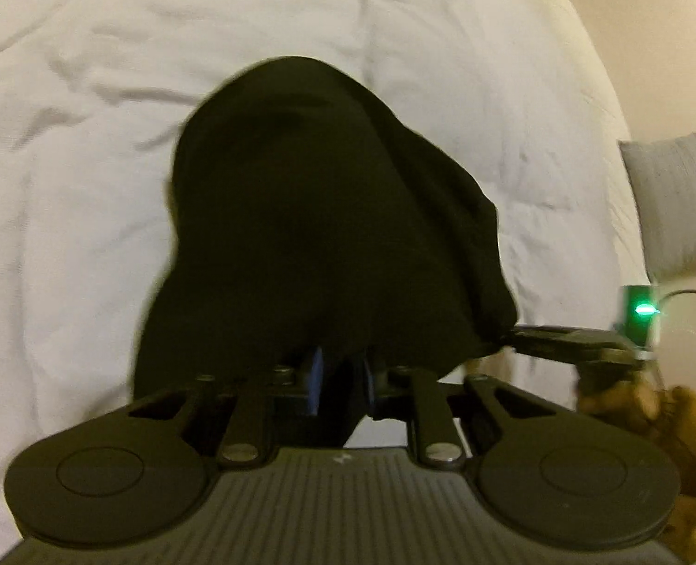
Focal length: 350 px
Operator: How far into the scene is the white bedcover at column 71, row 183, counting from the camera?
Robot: 13.2 centimeters
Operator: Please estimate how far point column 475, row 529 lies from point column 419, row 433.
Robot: 2.7 centimeters
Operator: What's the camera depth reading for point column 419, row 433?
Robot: 6.5 centimeters
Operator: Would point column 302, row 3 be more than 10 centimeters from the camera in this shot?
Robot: yep
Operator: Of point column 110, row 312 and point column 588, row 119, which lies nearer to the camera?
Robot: point column 110, row 312
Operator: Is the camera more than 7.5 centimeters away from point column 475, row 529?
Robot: nope
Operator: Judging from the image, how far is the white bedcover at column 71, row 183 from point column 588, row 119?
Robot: 92.5 centimeters
